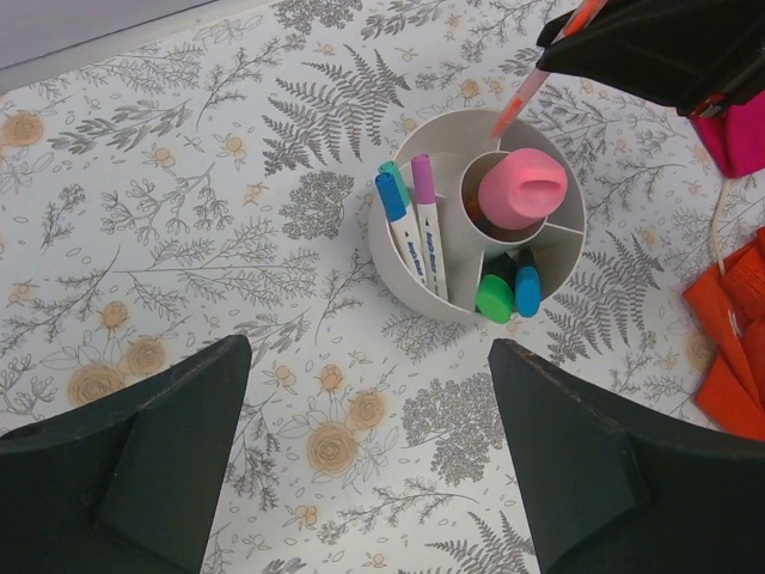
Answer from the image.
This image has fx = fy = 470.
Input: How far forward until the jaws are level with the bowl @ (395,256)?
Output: 13.3 cm
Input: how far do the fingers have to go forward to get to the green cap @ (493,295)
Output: 10.3 cm
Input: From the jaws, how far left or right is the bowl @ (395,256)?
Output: right: 1.5 cm
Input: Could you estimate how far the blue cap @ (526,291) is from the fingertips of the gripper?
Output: 18.0 cm
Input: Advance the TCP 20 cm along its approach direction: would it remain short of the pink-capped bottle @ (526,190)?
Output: no
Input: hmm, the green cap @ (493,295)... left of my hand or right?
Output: right
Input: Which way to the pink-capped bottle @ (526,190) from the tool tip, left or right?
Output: right
